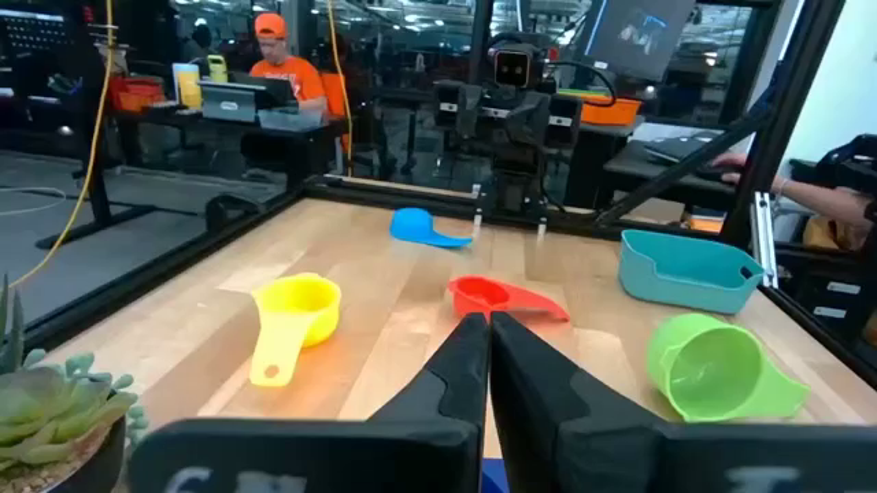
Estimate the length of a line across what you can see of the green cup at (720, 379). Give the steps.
True span ≈ 10.9 cm
Edges: (662, 324), (760, 417)
Span in pixels = √((760 - 662)² + (417 - 324)²) = 135 px
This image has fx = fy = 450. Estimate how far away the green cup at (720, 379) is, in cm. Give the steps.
Distance from the camera = focal length × true span / span in pixels = 450 × 10.9 / 135 = 36.3 cm
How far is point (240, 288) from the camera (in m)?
0.474
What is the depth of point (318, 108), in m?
2.371
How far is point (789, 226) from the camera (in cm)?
137.0
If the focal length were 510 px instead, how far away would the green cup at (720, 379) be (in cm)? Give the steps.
Distance from the camera = focal length × true span / span in pixels = 510 × 10.9 / 135 = 41.2 cm
